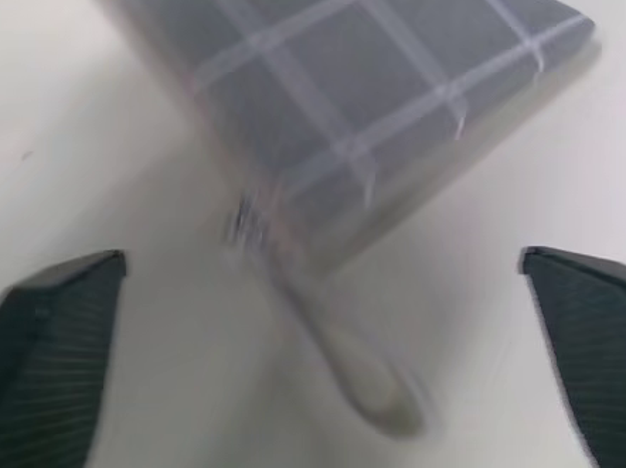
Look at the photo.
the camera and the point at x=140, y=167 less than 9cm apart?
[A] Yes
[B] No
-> B
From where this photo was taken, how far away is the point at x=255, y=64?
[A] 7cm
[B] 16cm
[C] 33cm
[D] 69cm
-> B
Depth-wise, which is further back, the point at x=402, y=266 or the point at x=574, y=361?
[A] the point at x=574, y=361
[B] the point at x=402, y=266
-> B
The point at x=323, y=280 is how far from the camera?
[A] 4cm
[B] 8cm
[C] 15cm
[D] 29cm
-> C
